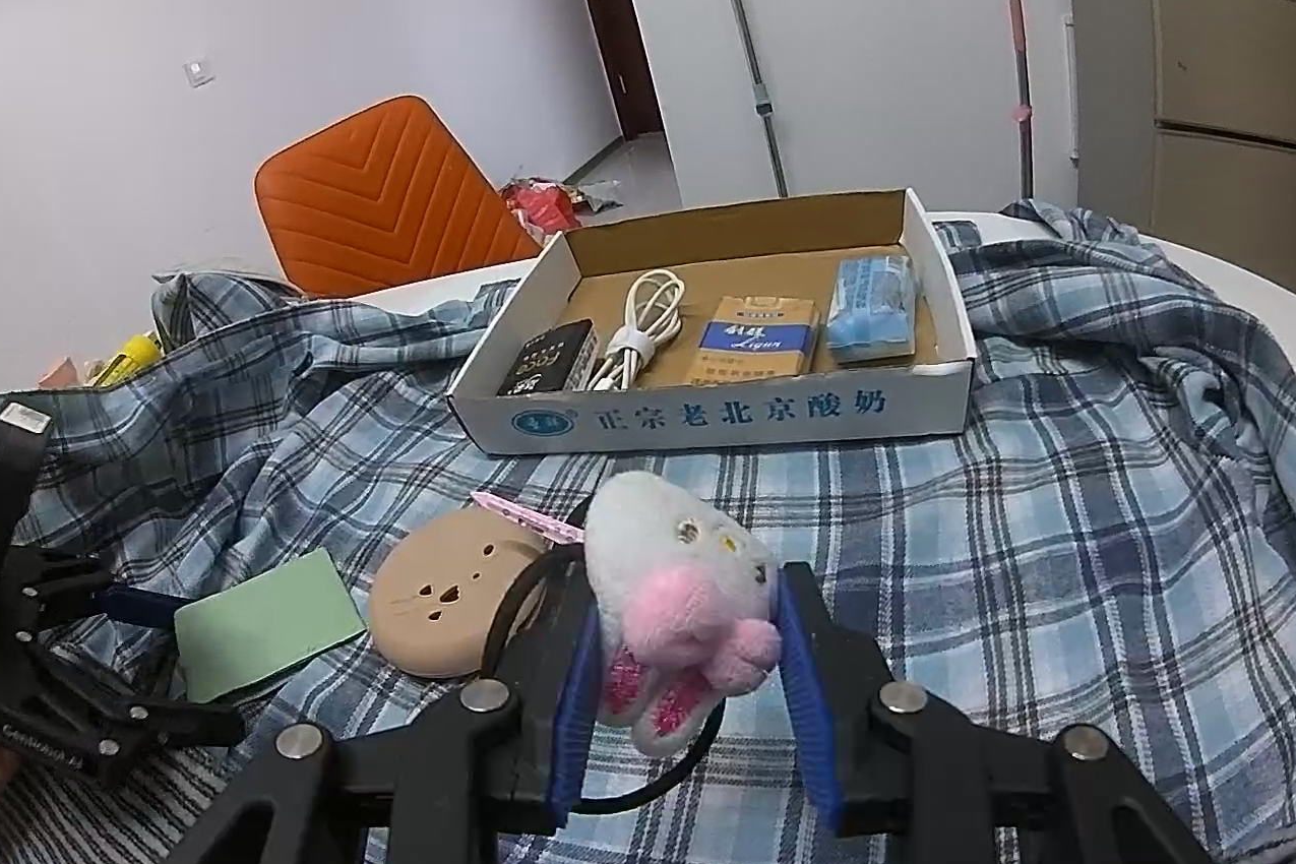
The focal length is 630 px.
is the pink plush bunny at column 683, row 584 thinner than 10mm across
nope

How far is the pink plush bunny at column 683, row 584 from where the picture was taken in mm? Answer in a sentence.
In this image, the depth of the pink plush bunny at column 683, row 584 is roughly 100mm.

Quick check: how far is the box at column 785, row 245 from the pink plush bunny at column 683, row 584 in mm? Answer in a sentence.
A straight line from the box at column 785, row 245 to the pink plush bunny at column 683, row 584 would be 338mm long.

